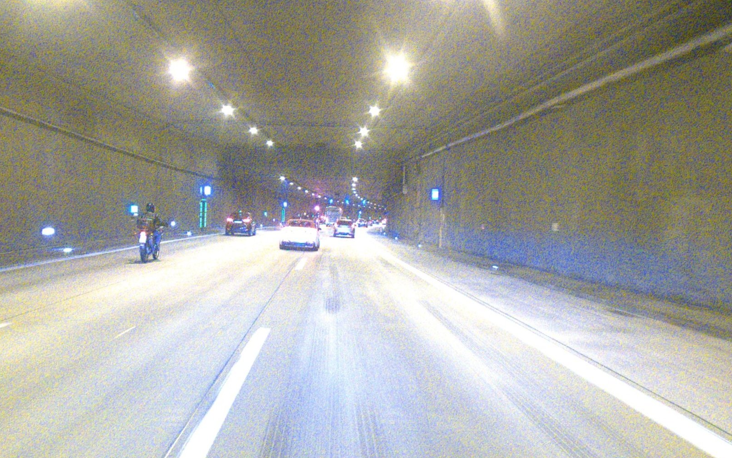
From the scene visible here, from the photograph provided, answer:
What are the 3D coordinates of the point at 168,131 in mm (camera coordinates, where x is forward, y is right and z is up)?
(42904, -11607, 5454)

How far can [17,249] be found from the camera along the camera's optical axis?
2246 centimetres

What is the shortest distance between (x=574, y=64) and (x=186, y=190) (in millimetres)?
34749

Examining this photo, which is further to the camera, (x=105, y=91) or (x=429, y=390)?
(x=105, y=91)

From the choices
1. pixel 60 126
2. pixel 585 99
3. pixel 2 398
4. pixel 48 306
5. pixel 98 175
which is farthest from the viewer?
pixel 98 175

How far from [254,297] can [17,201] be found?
1204cm

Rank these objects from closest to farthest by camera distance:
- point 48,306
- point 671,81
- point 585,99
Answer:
point 48,306
point 671,81
point 585,99

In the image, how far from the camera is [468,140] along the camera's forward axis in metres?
34.8

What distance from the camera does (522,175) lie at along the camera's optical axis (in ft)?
82.0

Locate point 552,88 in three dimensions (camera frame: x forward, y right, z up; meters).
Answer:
(20.46, 5.18, 3.72)

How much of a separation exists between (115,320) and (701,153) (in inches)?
400

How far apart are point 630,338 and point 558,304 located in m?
4.18

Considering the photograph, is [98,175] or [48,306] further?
[98,175]

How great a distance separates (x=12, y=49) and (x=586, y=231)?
52.8ft

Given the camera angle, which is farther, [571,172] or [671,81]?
[571,172]

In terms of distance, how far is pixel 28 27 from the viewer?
17704mm

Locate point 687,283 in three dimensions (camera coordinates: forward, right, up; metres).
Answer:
(13.59, 5.88, -0.94)

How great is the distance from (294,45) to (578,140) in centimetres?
792

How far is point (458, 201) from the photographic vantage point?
37353mm

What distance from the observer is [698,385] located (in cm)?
705

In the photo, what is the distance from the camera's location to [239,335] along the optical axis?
31.3 ft

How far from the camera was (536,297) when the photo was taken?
602 inches

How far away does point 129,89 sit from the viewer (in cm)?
2854
